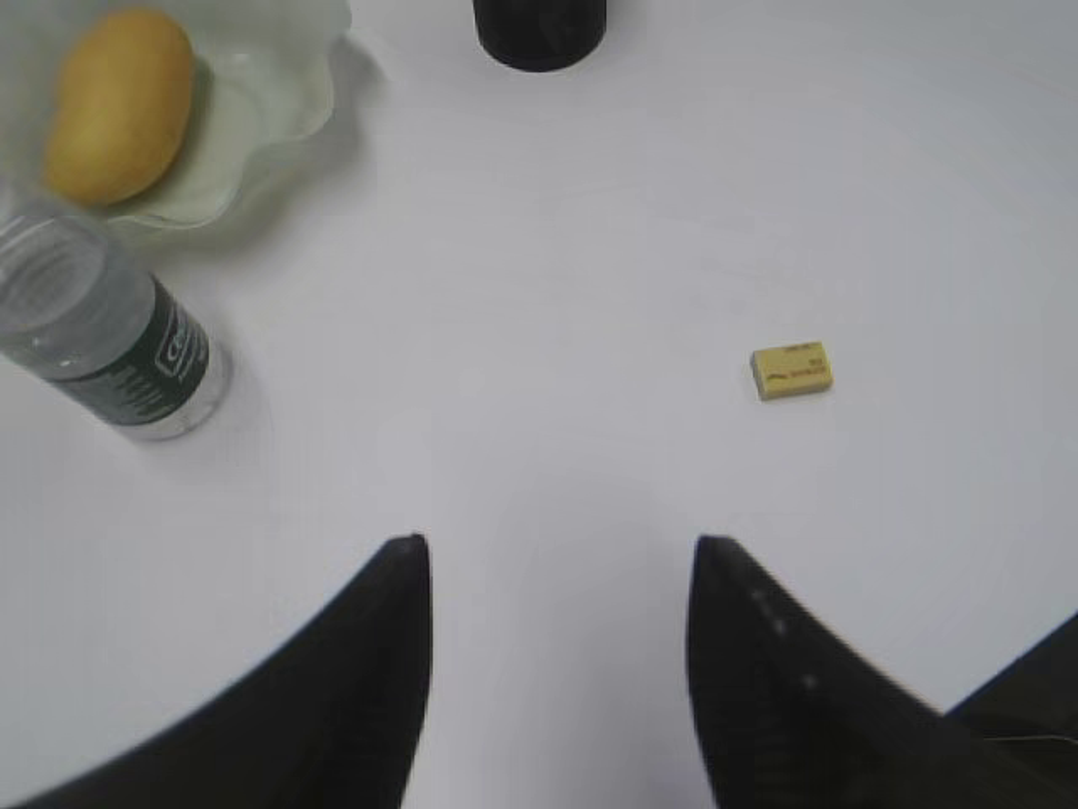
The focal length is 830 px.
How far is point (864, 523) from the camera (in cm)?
35.6
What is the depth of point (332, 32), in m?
0.438
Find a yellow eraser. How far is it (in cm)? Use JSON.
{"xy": [792, 369], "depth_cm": 37.6}
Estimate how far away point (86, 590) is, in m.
0.360
